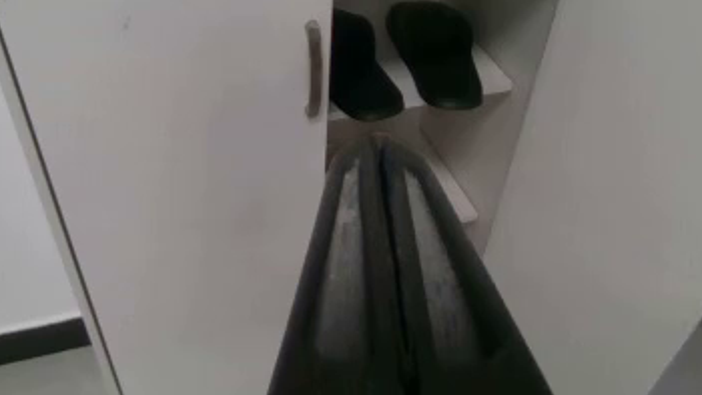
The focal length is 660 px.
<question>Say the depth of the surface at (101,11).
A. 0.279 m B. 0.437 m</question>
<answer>B. 0.437 m</answer>
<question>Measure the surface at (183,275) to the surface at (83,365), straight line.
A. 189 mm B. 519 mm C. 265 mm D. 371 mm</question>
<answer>B. 519 mm</answer>
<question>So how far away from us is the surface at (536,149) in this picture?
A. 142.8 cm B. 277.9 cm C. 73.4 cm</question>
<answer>C. 73.4 cm</answer>
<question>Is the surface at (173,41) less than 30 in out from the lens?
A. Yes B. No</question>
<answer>A. Yes</answer>
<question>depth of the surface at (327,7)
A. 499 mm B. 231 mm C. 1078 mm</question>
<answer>A. 499 mm</answer>
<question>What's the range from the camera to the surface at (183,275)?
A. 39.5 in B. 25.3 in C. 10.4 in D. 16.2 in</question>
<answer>B. 25.3 in</answer>
